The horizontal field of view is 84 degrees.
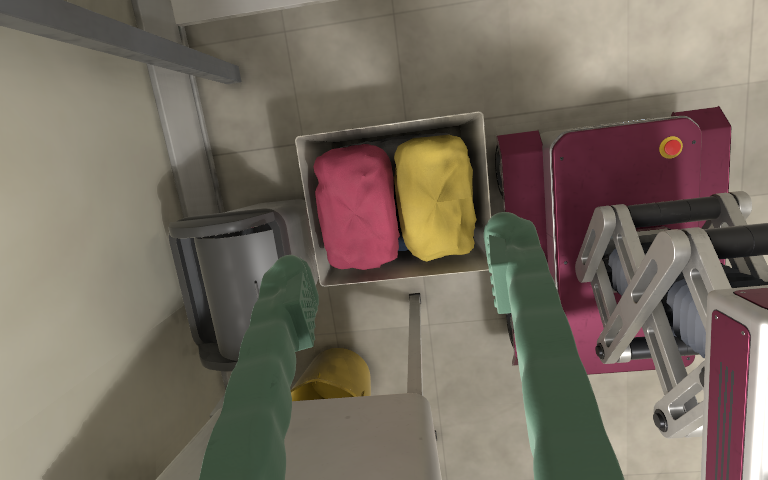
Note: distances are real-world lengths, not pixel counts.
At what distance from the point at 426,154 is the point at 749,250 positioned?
0.563 metres

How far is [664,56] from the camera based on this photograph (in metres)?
1.139

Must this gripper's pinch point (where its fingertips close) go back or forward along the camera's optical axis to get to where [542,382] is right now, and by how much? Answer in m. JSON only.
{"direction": "back", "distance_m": 0.092}

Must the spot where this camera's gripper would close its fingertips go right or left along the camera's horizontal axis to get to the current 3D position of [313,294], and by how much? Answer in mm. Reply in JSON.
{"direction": "left", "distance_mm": 34}

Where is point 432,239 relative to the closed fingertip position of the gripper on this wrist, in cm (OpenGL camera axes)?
(10.4, 1.1, -79.5)

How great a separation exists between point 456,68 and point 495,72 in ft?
0.351

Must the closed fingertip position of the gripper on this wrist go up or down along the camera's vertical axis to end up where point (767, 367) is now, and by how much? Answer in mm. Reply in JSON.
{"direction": "down", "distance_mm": 100}

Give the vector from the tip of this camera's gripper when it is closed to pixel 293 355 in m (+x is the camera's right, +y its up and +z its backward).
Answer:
(-0.033, -0.025, 0.043)

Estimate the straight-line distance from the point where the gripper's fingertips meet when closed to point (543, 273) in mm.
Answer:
64

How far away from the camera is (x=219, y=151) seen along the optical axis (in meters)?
1.287

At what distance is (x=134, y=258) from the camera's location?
0.944m

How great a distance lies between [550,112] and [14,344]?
126.8 cm

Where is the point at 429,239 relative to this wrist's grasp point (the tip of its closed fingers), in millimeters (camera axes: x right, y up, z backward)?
(97, 11, -798)

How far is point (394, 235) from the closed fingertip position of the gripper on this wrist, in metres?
0.782

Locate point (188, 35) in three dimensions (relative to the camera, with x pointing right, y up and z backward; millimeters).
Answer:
(-553, 578, -1214)

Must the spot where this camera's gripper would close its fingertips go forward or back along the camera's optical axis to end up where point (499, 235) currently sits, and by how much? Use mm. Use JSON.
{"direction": "back", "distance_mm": 21}

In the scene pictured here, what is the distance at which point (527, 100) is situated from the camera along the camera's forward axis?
1.190 metres

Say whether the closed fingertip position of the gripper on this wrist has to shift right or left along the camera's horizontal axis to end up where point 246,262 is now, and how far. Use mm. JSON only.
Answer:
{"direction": "left", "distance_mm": 273}

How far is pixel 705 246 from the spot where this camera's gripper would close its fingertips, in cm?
58.4

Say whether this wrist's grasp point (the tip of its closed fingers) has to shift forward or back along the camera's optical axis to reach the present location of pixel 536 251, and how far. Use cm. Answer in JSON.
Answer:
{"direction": "back", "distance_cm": 3.7}
